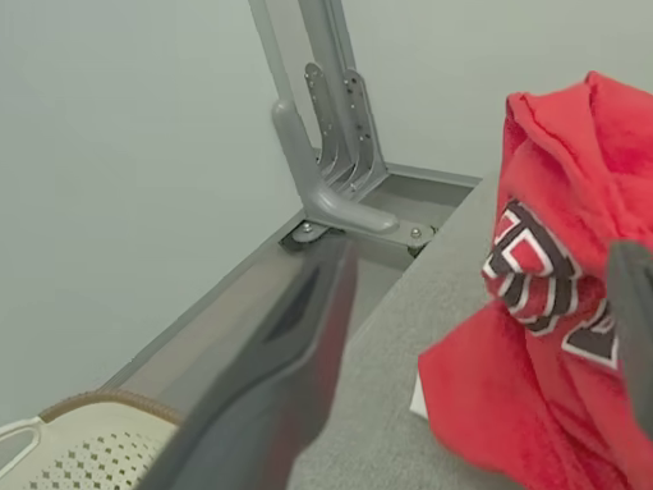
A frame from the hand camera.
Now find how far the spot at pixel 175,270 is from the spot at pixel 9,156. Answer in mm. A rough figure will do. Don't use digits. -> Two hundred seventeen millimetres
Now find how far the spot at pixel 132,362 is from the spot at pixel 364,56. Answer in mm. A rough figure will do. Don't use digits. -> Four hundred forty-three millimetres
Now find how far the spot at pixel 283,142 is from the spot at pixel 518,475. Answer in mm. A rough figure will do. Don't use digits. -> Six hundred sixty-seven millimetres
